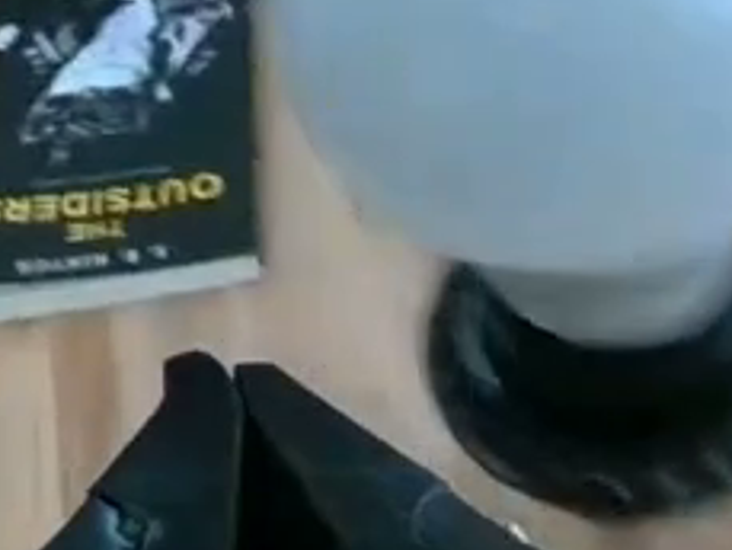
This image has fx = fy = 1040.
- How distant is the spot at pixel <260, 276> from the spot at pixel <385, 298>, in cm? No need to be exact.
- about 5 cm
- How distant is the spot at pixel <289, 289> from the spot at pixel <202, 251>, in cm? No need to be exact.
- about 4 cm
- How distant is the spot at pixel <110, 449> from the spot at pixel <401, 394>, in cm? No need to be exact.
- about 11 cm
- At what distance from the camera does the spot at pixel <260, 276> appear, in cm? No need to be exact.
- about 43 cm
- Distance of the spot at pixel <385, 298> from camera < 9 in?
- no
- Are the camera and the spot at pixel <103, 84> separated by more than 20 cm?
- yes
